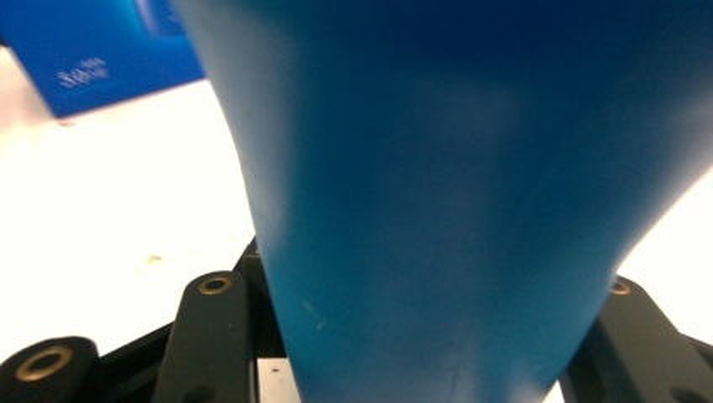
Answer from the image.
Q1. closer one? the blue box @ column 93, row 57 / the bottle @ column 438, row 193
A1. The bottle.

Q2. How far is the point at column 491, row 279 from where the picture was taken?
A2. 5.2 cm.

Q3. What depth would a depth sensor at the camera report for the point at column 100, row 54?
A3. 29.5 cm.

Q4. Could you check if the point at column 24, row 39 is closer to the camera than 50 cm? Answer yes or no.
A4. Yes.

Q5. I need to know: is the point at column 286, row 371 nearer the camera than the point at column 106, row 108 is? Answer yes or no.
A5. Yes.

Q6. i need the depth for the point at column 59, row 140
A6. 28.0 cm.

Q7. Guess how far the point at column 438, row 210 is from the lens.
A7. 4.6 cm.

